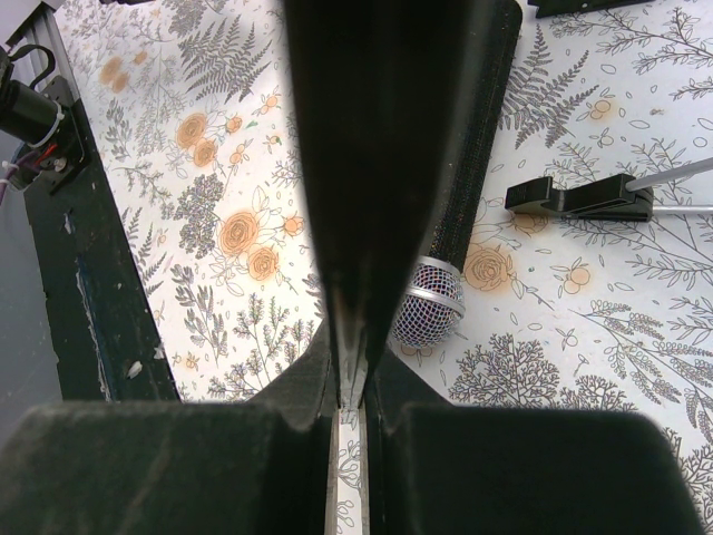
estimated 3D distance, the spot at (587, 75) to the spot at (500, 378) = 8 inches.
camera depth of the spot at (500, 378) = 10 inches.
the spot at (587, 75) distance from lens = 11 inches.
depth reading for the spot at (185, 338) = 14 inches.
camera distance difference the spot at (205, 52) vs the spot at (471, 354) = 8 inches.
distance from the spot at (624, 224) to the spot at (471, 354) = 4 inches.
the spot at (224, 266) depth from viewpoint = 14 inches.
